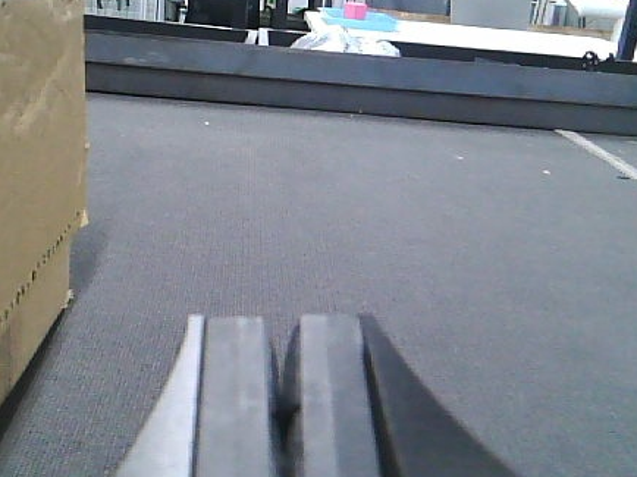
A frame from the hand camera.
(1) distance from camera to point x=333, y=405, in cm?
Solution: About 9.5 centimeters.
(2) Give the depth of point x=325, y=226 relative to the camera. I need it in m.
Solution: About 0.616 meters.
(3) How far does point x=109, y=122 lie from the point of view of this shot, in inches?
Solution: About 33.7 inches.
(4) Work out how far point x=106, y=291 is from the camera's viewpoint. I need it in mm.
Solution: About 477 millimeters.
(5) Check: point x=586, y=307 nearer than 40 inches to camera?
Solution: Yes.
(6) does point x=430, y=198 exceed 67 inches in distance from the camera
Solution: No.
